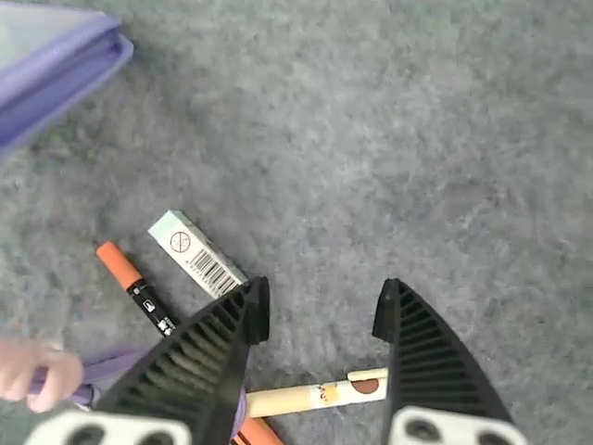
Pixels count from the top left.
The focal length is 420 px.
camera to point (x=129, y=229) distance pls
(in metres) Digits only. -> 0.224
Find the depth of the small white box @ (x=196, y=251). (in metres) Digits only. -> 0.207
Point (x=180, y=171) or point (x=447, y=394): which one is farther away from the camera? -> point (x=180, y=171)
